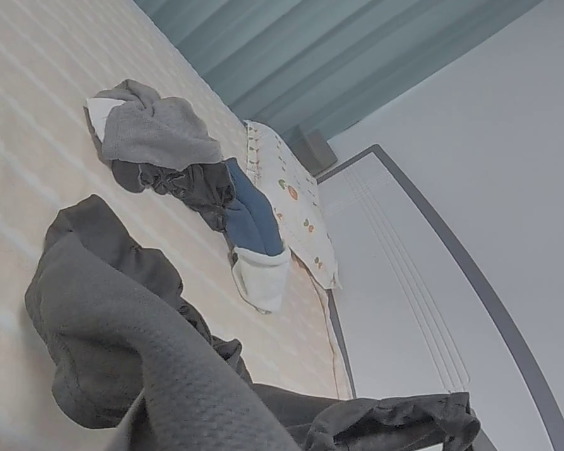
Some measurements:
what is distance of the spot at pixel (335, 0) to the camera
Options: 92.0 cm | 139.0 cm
139.0 cm
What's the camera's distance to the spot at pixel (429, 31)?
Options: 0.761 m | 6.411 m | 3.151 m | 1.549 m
1.549 m
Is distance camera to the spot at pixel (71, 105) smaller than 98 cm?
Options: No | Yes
Yes
